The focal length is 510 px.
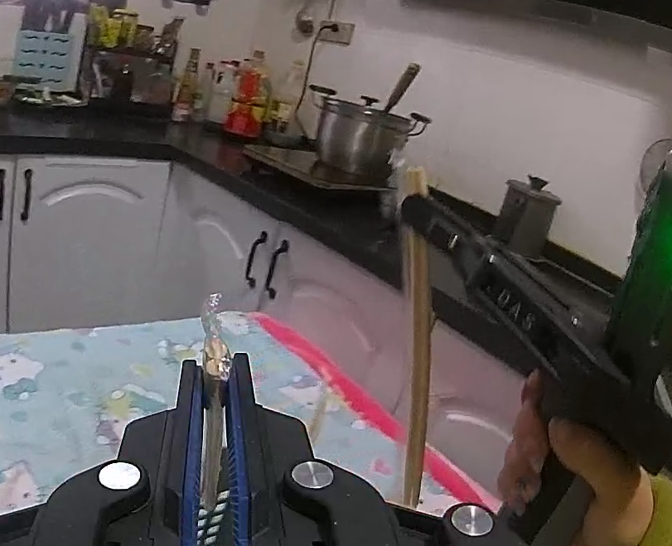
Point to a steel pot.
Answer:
[361,136]

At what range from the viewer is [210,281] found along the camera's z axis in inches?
47.06

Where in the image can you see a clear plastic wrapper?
(212, 322)

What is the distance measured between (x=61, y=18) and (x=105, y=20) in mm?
153

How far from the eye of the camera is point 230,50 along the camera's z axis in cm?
178.7

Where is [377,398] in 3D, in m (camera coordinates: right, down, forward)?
(0.077, 0.214, 0.862)

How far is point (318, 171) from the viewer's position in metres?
1.077

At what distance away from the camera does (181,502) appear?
2.89 inches

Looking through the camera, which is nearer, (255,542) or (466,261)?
(255,542)

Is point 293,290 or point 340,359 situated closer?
point 340,359

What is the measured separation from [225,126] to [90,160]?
1.781 ft

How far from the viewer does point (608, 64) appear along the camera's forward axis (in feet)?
3.342

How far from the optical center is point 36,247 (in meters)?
1.079

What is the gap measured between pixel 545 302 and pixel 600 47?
113.2cm

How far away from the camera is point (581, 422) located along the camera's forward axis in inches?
8.33

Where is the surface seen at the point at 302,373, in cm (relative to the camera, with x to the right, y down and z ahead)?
(-4.6, 14.7, 74.3)

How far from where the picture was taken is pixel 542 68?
3.759ft

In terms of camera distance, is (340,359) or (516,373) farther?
(340,359)

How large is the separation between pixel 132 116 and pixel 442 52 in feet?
3.186
